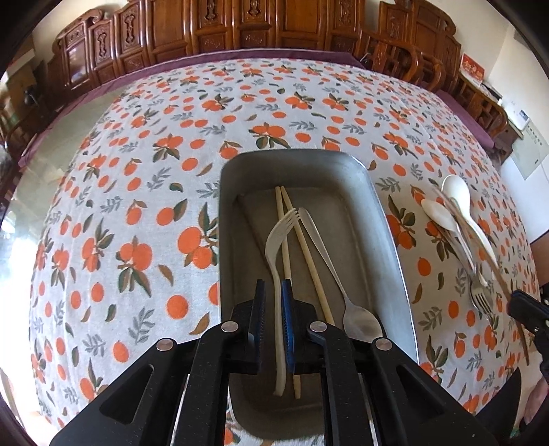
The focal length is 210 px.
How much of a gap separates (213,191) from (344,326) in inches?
7.11

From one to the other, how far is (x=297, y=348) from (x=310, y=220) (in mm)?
144

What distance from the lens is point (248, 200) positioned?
0.207 m

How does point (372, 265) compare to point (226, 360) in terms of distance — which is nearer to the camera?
point (226, 360)

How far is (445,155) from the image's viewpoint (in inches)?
11.09

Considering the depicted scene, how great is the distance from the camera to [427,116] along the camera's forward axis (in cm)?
34.8

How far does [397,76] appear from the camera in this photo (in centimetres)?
56.1

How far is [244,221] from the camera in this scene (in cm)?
19.6

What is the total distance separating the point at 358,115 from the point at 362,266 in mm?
268

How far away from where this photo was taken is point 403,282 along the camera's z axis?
0.123m

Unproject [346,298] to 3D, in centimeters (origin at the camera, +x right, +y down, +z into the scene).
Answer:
(6.2, 5.6, 16.8)

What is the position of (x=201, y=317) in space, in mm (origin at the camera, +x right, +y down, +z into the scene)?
(-61, 70, 159)

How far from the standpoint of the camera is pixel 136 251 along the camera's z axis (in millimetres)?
180

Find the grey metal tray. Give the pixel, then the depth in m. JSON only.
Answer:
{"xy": [387, 240], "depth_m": 0.143}

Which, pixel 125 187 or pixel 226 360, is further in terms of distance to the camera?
pixel 125 187

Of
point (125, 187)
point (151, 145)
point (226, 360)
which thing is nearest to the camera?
point (226, 360)

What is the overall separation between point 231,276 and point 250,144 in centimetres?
16.8

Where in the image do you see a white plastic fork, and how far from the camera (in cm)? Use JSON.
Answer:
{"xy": [274, 246], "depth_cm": 18.5}

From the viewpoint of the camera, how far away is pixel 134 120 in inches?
11.15
